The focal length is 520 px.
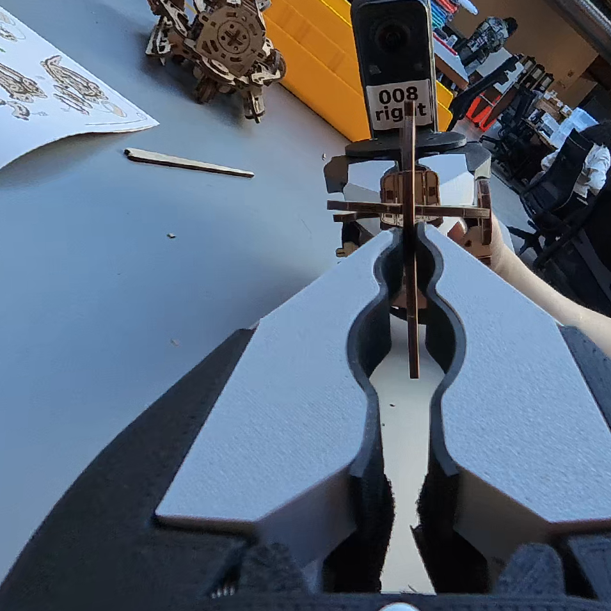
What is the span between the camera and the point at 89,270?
24.3cm

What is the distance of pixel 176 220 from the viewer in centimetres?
30.3

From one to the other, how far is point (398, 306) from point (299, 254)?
0.200m

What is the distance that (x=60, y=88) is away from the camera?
0.317 m

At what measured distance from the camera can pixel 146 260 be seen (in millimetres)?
267

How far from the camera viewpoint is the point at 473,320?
0.093 meters

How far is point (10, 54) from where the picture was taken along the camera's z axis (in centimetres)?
31.0

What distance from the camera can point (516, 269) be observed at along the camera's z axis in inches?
14.64

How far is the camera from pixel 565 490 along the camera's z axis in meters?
0.063

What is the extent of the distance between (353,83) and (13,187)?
0.413 meters

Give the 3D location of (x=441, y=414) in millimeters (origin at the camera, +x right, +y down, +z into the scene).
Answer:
(21, 16, 77)

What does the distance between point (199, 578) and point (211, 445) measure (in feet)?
0.062

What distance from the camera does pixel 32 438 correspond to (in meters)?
0.182

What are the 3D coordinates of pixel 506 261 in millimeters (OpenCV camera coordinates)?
(150, -34, 355)

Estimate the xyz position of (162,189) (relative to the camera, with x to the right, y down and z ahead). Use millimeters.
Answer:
(-76, -68, 315)
